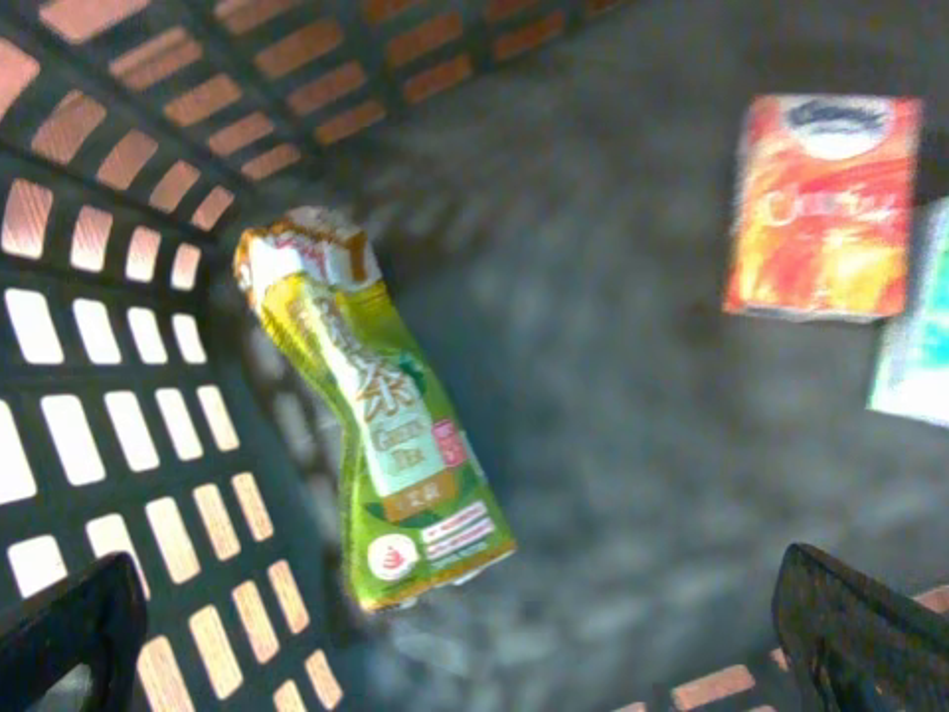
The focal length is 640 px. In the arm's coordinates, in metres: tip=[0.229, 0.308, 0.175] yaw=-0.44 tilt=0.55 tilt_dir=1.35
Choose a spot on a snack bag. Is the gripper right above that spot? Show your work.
Snack bag: pixel (426, 523)
Spot straight below the gripper: (516, 476)
Offset right in the picture ≈ -0.025 m
Offset up in the picture ≈ -0.008 m
Picture right, in the arm's axes = (cos(yaw), sin(yaw)) = (cos(-0.44), sin(-0.44)) = (0.905, -0.426)
Picture up, in the arm's axes = (-sin(yaw), cos(yaw)) = (0.426, 0.905)
Move = offset right × picture right + offset up × picture up = -0.025 × (0.905, -0.426) + (-0.008) × (0.426, 0.905) = (-0.026, 0.003) m
New position = tip + move = (0.229, 0.308) + (-0.026, 0.003) = (0.203, 0.311) m
Distance to move = √((-0.026)² + 0.003²) = 0.026 m
Lined up (within 0.02 m)? 0.026 ≥ 0.02, so no
